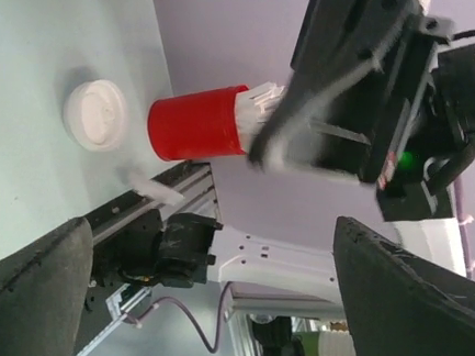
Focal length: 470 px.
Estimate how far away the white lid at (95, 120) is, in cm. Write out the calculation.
Real span: about 9.1 cm
Edge pixels: (95, 80), (95, 151)
Span in the image = 151 - 80 = 71 px
Distance from the camera = focal length * real span / span in the image = 470 * 9.1 / 71 = 60.2 cm
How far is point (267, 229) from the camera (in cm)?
93.5
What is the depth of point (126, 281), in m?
0.65
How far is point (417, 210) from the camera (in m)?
0.37
